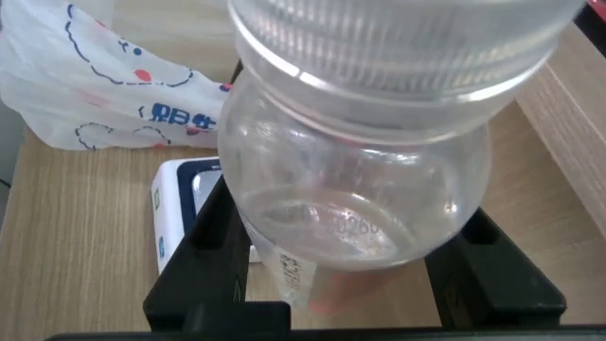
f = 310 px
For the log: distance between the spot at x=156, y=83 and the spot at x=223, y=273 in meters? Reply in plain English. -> From the spot at x=156, y=83 to the spot at x=223, y=273 it is 0.235 m.
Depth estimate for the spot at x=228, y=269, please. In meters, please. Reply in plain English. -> Measured from the camera, the spot at x=228, y=269 is 0.077 m away.
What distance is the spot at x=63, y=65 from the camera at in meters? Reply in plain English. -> The spot at x=63, y=65 appears at a camera distance of 0.238 m.
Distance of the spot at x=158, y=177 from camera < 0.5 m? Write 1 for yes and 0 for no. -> 1
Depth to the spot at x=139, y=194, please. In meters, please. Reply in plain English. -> In this image, the depth of the spot at x=139, y=194 is roughly 0.297 m.
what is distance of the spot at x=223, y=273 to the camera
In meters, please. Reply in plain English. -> Along the camera's viewing axis, the spot at x=223, y=273 is 0.076 m out.
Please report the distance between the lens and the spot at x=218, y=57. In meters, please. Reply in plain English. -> From the viewpoint of this photo, the spot at x=218, y=57 is 0.398 m away.
